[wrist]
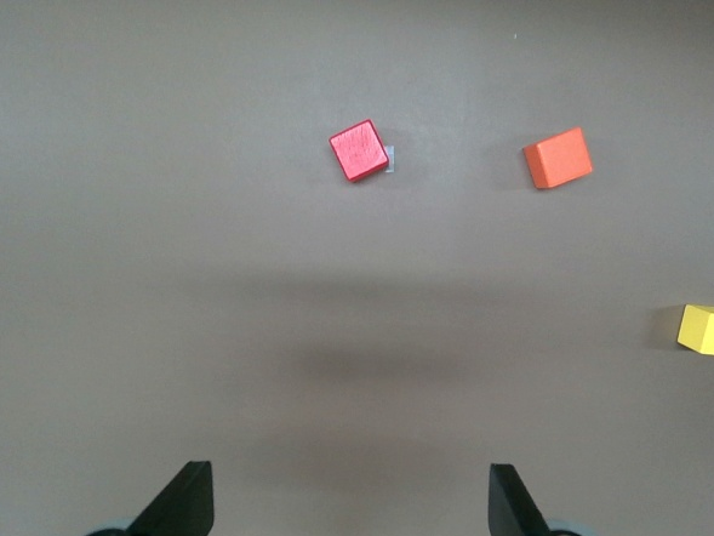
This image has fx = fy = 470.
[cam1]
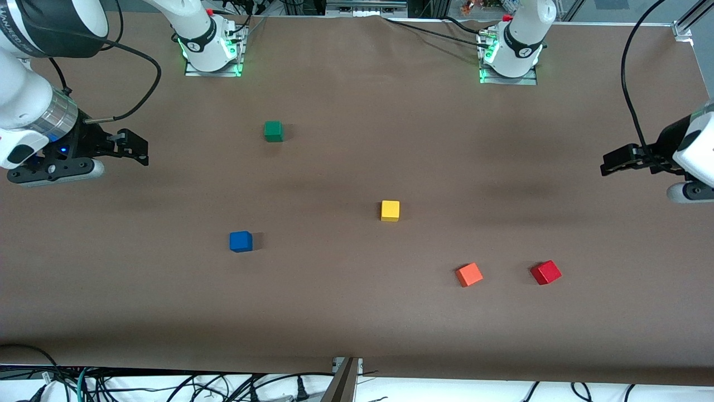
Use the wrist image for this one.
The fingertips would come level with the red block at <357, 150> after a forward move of 35 centimeters.
